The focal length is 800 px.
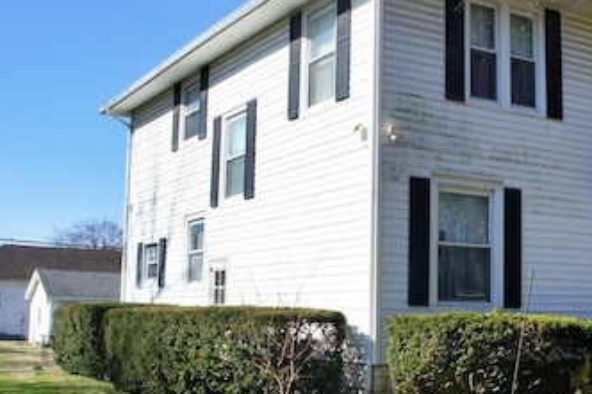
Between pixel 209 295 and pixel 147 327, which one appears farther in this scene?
pixel 209 295

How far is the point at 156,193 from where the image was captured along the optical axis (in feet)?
56.7

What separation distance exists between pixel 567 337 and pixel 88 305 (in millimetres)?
9352

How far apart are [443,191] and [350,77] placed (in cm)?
195

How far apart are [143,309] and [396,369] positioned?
4.91 meters

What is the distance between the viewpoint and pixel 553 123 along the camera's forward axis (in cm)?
1140

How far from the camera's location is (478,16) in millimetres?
11101

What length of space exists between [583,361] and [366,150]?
12.2 feet

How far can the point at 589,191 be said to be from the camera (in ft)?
37.9

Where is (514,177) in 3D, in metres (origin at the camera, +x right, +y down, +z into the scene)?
(3.04, -0.27, 10.92)

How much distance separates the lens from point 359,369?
9826 millimetres

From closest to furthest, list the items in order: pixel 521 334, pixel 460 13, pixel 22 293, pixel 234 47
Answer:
pixel 521 334 < pixel 460 13 < pixel 234 47 < pixel 22 293

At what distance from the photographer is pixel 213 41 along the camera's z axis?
45.2ft

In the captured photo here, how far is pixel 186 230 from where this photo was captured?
612 inches

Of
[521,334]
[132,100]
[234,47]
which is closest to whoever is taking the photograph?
[521,334]

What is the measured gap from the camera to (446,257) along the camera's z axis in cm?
1051

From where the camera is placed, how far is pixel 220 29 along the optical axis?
13255 millimetres

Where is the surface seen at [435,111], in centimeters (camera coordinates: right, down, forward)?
(185, -113, 1049)

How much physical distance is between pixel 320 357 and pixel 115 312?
191 inches

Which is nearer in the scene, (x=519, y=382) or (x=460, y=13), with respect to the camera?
(x=519, y=382)

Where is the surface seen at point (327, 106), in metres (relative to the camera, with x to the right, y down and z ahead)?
(0.44, -1.26, 11.17)

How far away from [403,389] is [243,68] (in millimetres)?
6814

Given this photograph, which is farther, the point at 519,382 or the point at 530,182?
the point at 530,182
